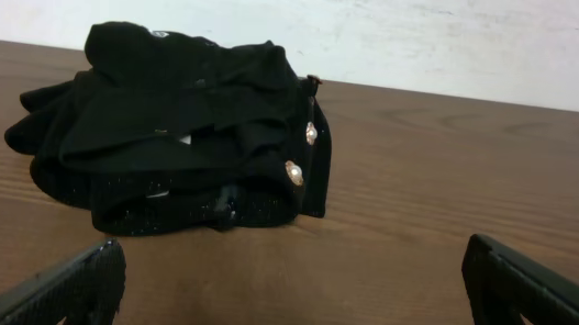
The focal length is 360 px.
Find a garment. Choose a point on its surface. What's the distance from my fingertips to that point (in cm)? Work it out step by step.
Where the fingertips would meet: at (283, 254), depth ≈ 9.5 cm
Garment: at (166, 137), depth ≈ 30.0 cm
Forward = object depth − fingertip depth = 30.0 − 9.5 = 20.5 cm
Right of the fingertips ≈ -10.1 cm
Down from the fingertips ≈ -2.5 cm
Distance = √(forward² + right² + down²) = √(20.5² + (-10.1)² + (-2.5)²) = 23.0 cm
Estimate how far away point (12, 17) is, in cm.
57.5
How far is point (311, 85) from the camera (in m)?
0.47
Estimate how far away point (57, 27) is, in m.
0.58
